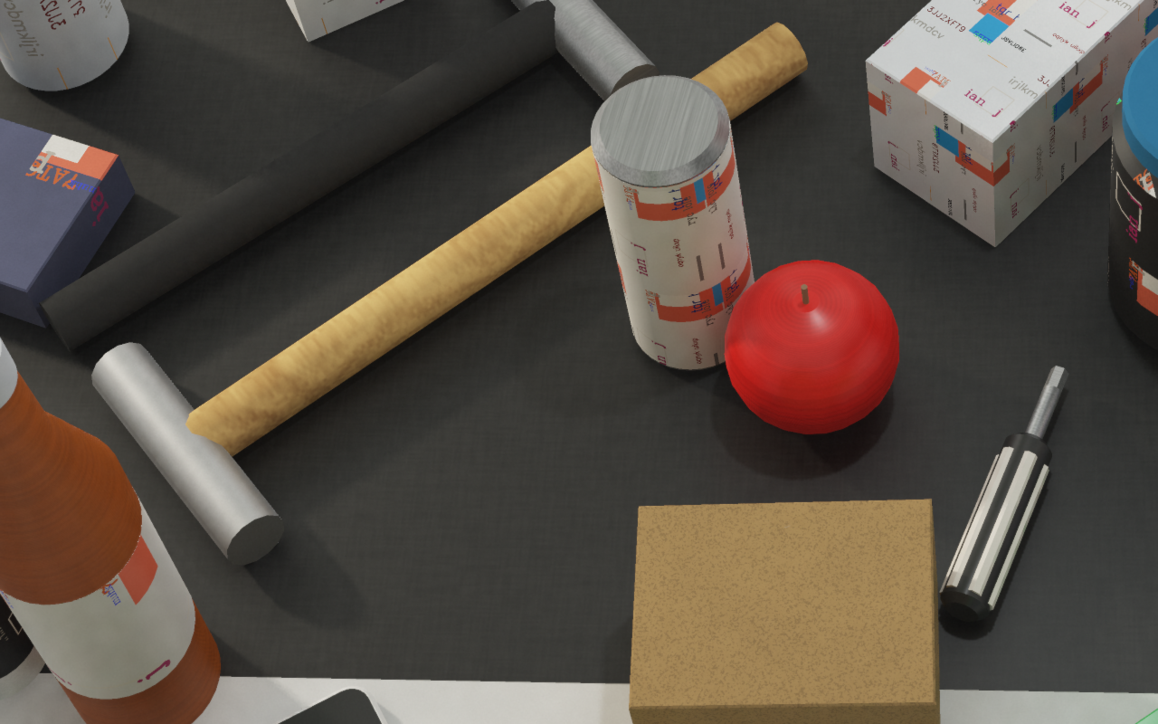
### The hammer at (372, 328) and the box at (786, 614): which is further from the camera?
Comparing how far the hammer at (372, 328) and the box at (786, 614) are from the camera, the farther is the hammer.

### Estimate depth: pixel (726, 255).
Pixel (726, 255) has a depth from the camera of 107.8 centimetres.

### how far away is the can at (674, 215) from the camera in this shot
The estimated depth of the can at (674, 215) from the camera is 104.4 centimetres.

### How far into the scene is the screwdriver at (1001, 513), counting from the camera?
The z-distance from the camera to the screwdriver at (1001, 513) is 105.7 centimetres.

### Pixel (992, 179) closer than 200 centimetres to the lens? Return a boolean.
True

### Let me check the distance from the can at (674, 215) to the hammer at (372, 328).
The Euclidean distance from the can at (674, 215) to the hammer at (372, 328) measures 16.2 centimetres.

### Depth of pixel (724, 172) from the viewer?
In camera coordinates, pixel (724, 172) has a depth of 104.3 centimetres.

